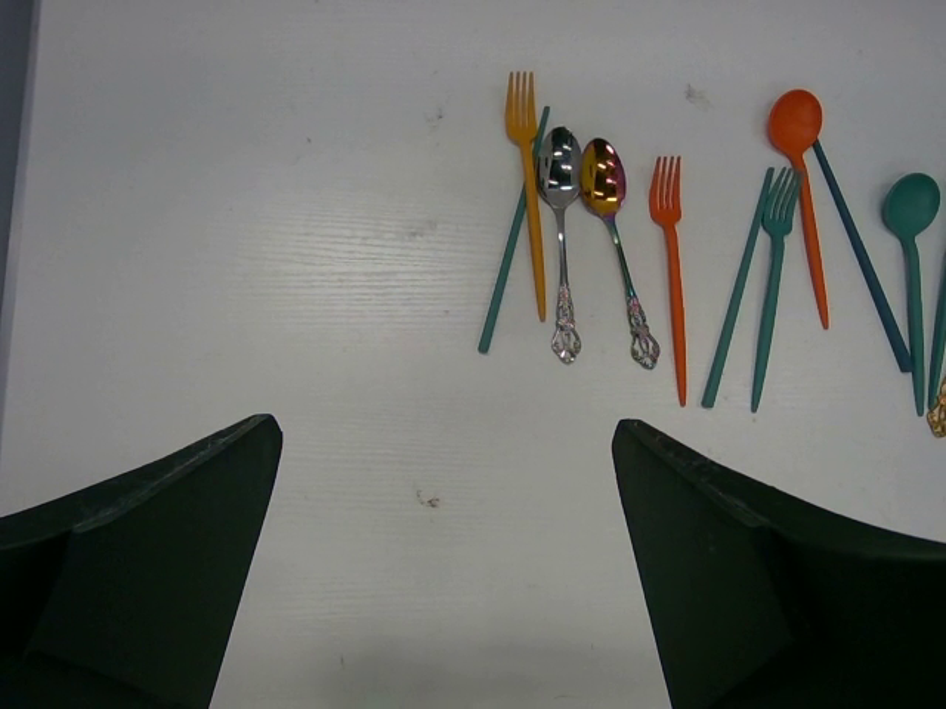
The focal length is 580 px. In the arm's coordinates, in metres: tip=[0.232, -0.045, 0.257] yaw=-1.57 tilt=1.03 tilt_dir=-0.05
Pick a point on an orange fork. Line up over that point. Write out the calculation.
Orange fork: pixel (665, 185)
Going straight down, the gripper lands at: (430, 441)
Error right in the picture ~ 0.167 m
Error up in the picture ~ 0.184 m
Picture right, in the arm's axes = (cos(yaw), sin(yaw)) = (cos(-1.57), sin(-1.57)) = (0.001, -1.000)
Picture up, in the arm's axes = (-sin(yaw), cos(yaw)) = (1.000, 0.001)
Move = error right * picture right + error up * picture up = 0.167 * (0.001, -1.000) + 0.184 * (1.000, 0.001) = (0.184, -0.167) m
Target = tip + move = (0.232, -0.045) + (0.184, -0.167) = (0.416, -0.212) m
Distance to move = sqrt(0.184**2 + (-0.167)**2) = 0.248 m
Already lined up (within 0.02 m)? 0.248 >= 0.02, so no
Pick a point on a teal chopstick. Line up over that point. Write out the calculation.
Teal chopstick: pixel (537, 144)
Going straight down, the gripper lands at: (430, 441)
Error right in the picture ~ 0.074 m
Error up in the picture ~ 0.212 m
Picture right, in the arm's axes = (cos(yaw), sin(yaw)) = (cos(-1.57), sin(-1.57)) = (0.001, -1.000)
Picture up, in the arm's axes = (-sin(yaw), cos(yaw)) = (1.000, 0.001)
Move = error right * picture right + error up * picture up = 0.074 * (0.001, -1.000) + 0.212 * (1.000, 0.001) = (0.212, -0.074) m
Target = tip + move = (0.232, -0.045) + (0.212, -0.074) = (0.444, -0.119) m
Distance to move = sqrt(0.212**2 + (-0.074)**2) = 0.225 m
Already lined up (within 0.02 m)? 0.225 >= 0.02, so no
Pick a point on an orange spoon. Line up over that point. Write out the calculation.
Orange spoon: pixel (793, 118)
Going straight down, the gripper lands at: (430, 441)
Error right in the picture ~ 0.259 m
Error up in the picture ~ 0.233 m
Picture right, in the arm's axes = (cos(yaw), sin(yaw)) = (cos(-1.57), sin(-1.57)) = (0.001, -1.000)
Picture up, in the arm's axes = (-sin(yaw), cos(yaw)) = (1.000, 0.001)
Move = error right * picture right + error up * picture up = 0.259 * (0.001, -1.000) + 0.233 * (1.000, 0.001) = (0.233, -0.259) m
Target = tip + move = (0.232, -0.045) + (0.233, -0.259) = (0.465, -0.304) m
Distance to move = sqrt(0.233**2 + (-0.259)**2) = 0.348 m
Already lined up (within 0.02 m)? 0.348 >= 0.02, so no
